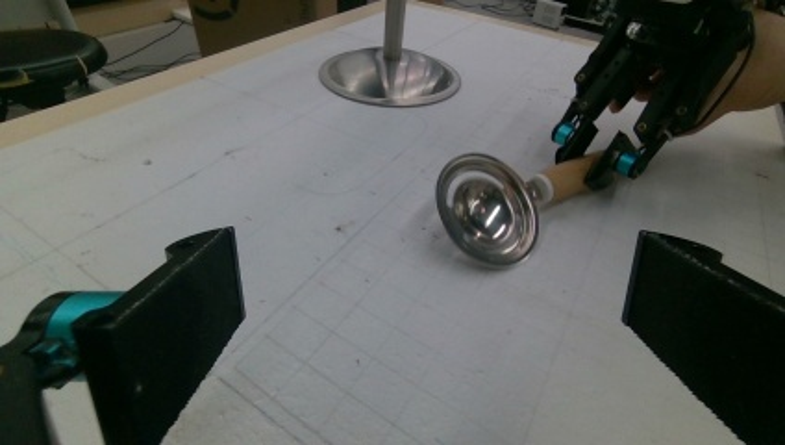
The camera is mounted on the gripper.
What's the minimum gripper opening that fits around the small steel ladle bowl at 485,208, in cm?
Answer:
5.7 centimeters.
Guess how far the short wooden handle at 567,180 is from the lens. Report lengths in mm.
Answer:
270 millimeters.
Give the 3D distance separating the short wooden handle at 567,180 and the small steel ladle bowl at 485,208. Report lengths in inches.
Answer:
2.6 inches.
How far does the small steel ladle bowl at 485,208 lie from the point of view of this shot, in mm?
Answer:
250 millimeters.
